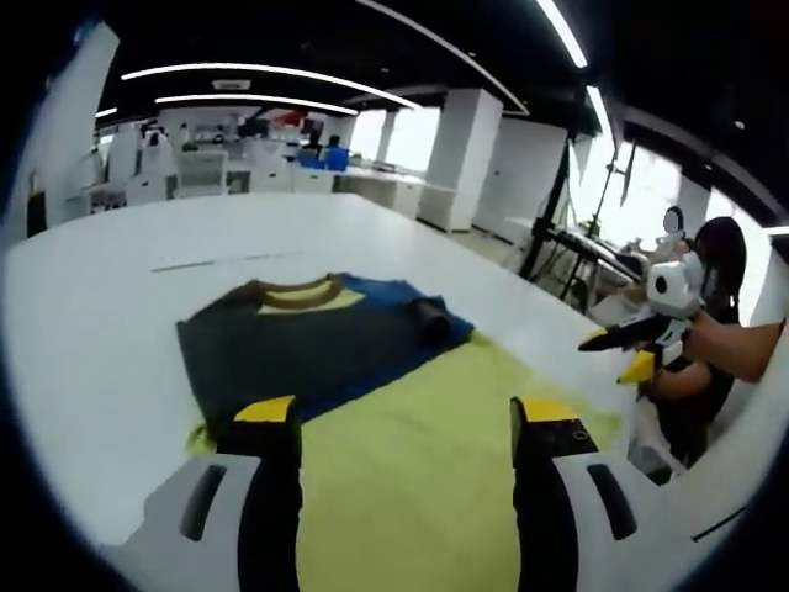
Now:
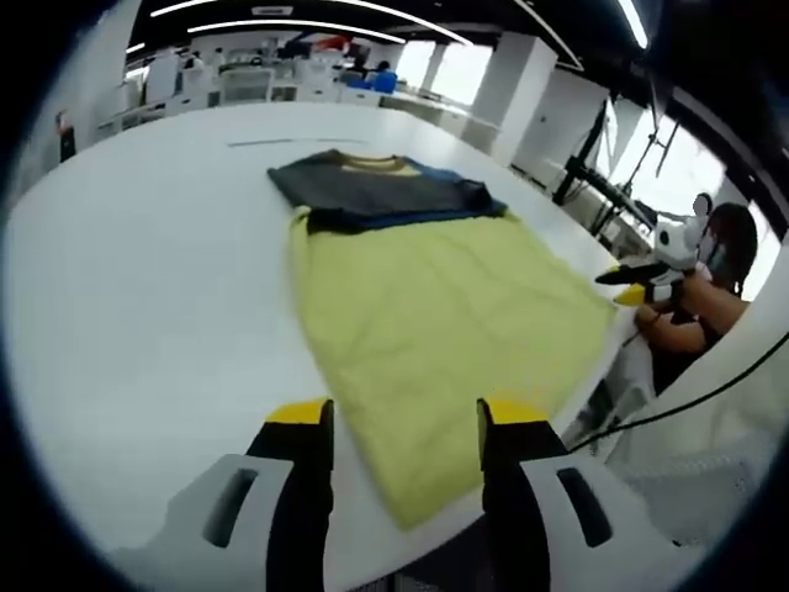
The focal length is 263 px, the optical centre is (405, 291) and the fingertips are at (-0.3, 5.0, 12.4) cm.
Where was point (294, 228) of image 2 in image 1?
[193, 448]
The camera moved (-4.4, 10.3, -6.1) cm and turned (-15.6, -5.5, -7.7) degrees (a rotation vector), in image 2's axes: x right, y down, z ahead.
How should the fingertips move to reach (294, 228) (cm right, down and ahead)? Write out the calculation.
Match in image 1: (193, 448)
Lens distortion: too large to triangulate
Depth by eye ≈ 20.6 cm
Right of the camera ≈ -9.5 cm
Down from the camera ≈ -5.3 cm
From the fingertips = (right, down, depth) − fingertips = (-9.5, -5.3, 20.6) − (-0.3, 5.0, 12.4) = (-9.2, -10.3, 8.2) cm
Would the fingertips close on that exact spot? no
